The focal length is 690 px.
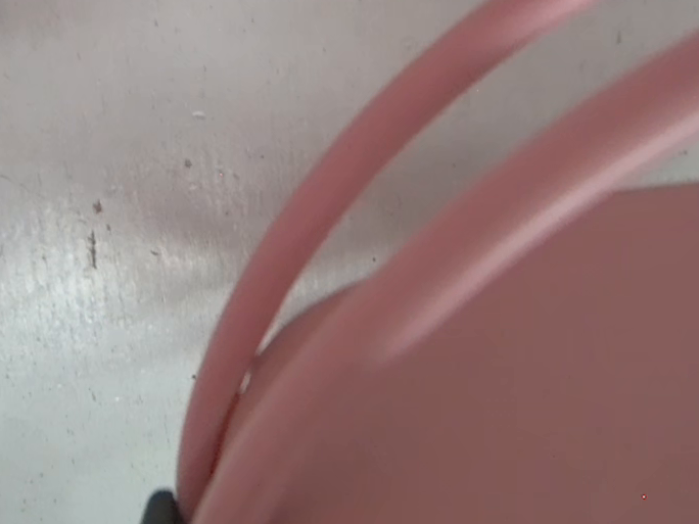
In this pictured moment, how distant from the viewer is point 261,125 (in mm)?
180

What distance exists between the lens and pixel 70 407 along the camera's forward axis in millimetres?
189

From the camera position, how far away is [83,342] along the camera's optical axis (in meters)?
0.183

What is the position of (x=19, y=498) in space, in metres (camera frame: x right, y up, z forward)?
(-0.096, -0.064, 0.194)

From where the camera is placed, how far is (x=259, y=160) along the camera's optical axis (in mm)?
184

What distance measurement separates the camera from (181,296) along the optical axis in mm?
191

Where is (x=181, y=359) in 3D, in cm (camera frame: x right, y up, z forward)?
(-5.0, -2.6, 20.0)

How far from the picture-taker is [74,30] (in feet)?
0.482

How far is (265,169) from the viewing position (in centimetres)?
18.6

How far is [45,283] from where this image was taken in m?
0.170

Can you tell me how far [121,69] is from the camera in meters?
0.156
